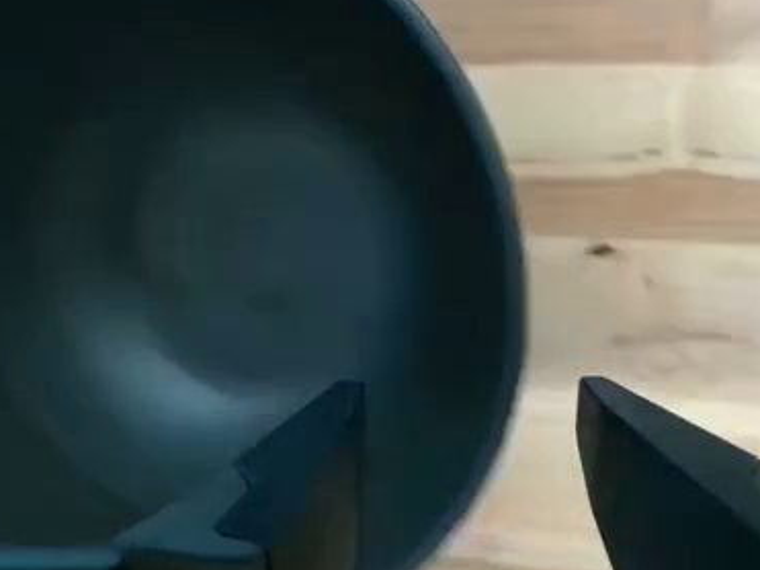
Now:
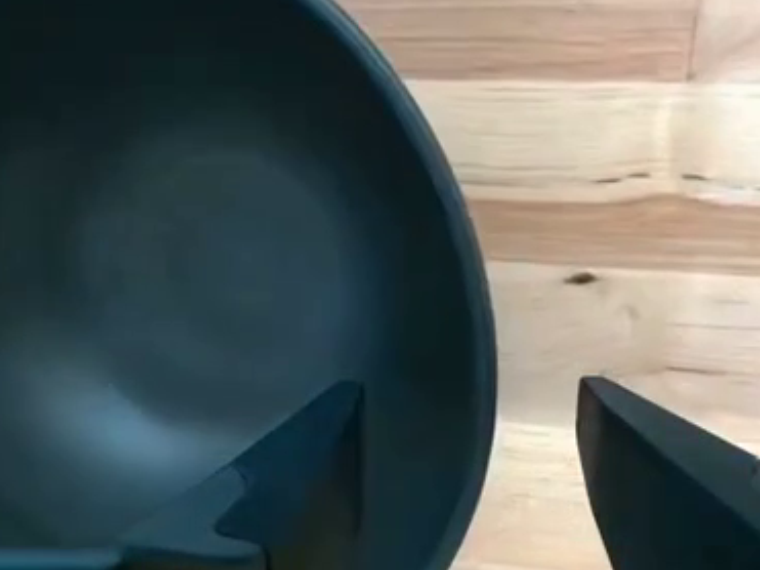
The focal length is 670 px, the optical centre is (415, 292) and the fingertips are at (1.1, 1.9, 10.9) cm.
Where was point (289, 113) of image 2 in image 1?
[331, 92]
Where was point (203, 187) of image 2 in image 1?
[248, 164]
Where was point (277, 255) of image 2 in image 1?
[316, 227]
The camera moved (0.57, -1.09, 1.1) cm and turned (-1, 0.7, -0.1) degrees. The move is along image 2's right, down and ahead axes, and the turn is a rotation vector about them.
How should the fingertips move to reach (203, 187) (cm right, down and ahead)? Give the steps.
Match in image 1: (248, 164)
Lens distortion: small
With the camera's turn undone = (248, 164) rotated by (1, -0.7, 0.1) degrees = (239, 151)
Disparity in x = 239 − 203 = 36 px
Pixels from centre = 239 − 415 = -176 px
Depth = (focal length × move right − pixels from centre × move ahead) ÷ disparity = (670 × 0.57 − (-176) × 1.1) ÷ 36 = (381.9 − (-193.6)) ÷ 36 = 575.5 ÷ 36 = 16.0 cm
Right of the camera = (x − centre x) × depth ÷ focal length = (203 − 415) × 16.0 ÷ 670 = -5.1 cm
Down from the camera = (y − centre y) × depth ÷ focal length = (187 − 292) × 16.0 ÷ 670 = -2.5 cm
From the fingertips = (right, down, depth) − fingertips = (-5.1, -2.5, 16.0) − (1.1, 1.9, 10.9) = (-6.2, -4.4, 5.1) cm
If I closed now, would that point be between the fingertips? no
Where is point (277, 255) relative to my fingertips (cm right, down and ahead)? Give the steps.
Match in image 1: (316, 227)
Lens distortion: small
With the camera's turn undone = (316, 227) rotated by (1, -0.7, 0.1) degrees = (308, 215)
Disparity in y = 215 − 255 = -40 px
Pixels from centre = 215 − 292 = -77 px
Depth = (focal length × move down − pixels from centre × move ahead) ÷ disparity = (670 × (-1.09) − (-77) × 1.1) ÷ (-40) = (-730.3 − (-84.7)) ÷ (-40) = -645.6 ÷ (-40) = 16.1 cm
Right of the camera = (x − centre x) × depth ÷ focal length = (277 − 415) × 16.1 ÷ 670 = -3.3 cm
Down from the camera = (y − centre y) × depth ÷ focal length = (255 − 292) × 16.1 ÷ 670 = -0.9 cm
From the fingertips = (right, down, depth) − fingertips = (-3.3, -0.9, 16.1) − (1.1, 1.9, 10.9) = (-4.4, -2.8, 5.2) cm
If I closed now, would that point be between the fingertips? no
